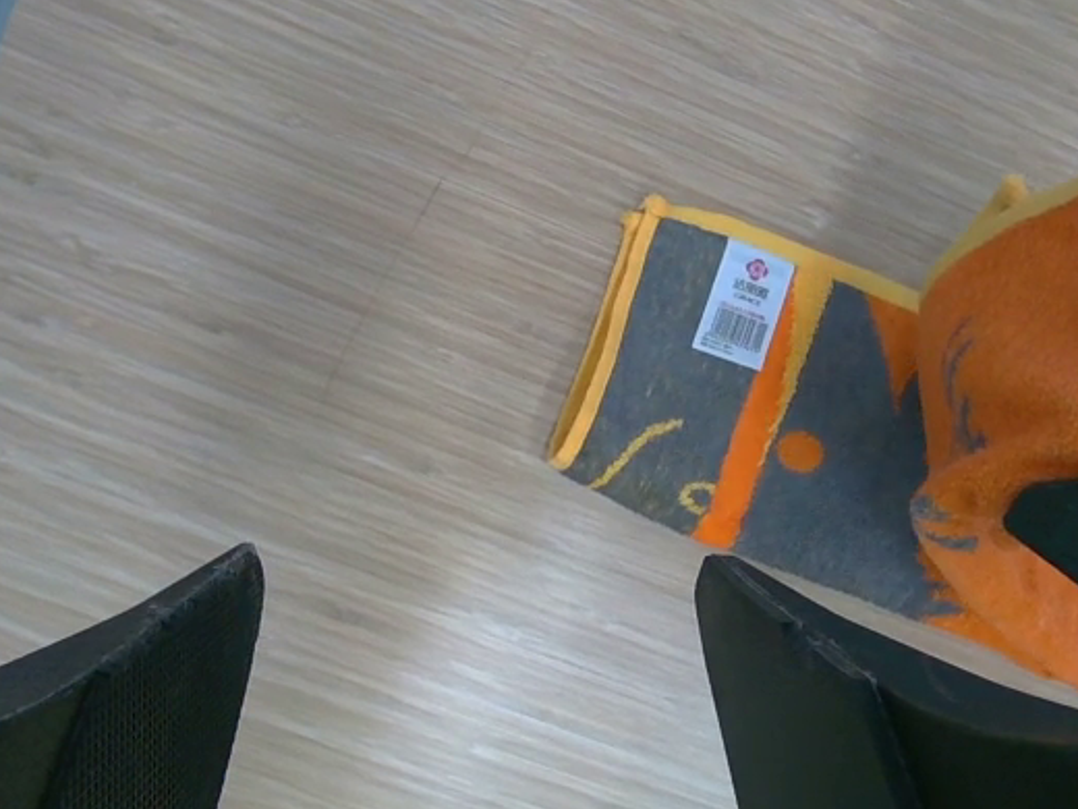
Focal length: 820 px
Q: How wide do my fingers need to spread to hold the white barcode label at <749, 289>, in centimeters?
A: 2.9 cm
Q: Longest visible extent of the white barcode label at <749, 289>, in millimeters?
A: 47 mm
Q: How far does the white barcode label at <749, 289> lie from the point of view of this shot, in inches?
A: 13.2 in
